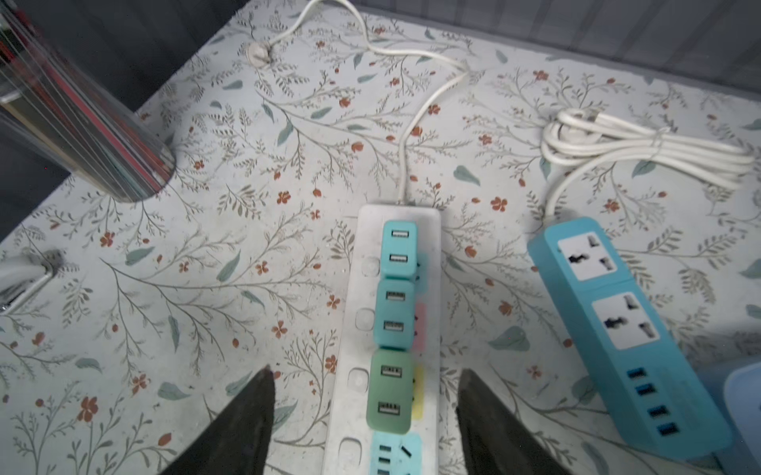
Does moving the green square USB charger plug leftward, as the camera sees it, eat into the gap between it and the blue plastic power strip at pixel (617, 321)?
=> No.
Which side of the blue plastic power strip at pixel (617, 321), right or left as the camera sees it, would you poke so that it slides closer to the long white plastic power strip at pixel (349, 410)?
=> Right.
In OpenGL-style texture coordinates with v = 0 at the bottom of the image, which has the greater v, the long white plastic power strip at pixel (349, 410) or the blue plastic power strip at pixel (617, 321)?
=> The blue plastic power strip.
